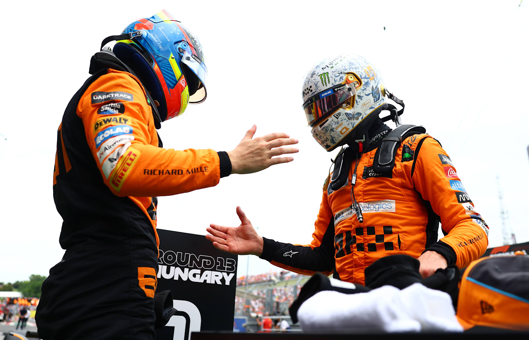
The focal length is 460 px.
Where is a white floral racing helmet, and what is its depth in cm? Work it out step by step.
Pixel: (341, 98)
Edges: (324, 148), (359, 56)
Apparent span = √((359 − 324)² + (148 − 56)²) = 98 px
Actual span ≈ 30.8 cm
Distance from the camera = focal length × actual span / apparent span = 460 × 30.8 / 98 = 144.6 cm
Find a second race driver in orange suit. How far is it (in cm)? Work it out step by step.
Pixel: (371, 187)
Edges: (310, 69), (424, 276)
Apparent span = √((424 − 310)² + (276 − 69)²) = 236 px
Actual span ≈ 65.9 cm
Distance from the camera = focal length × actual span / apparent span = 460 × 65.9 / 236 = 128.4 cm
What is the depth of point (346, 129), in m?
1.40
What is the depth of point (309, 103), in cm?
147.2
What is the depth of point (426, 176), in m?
1.19
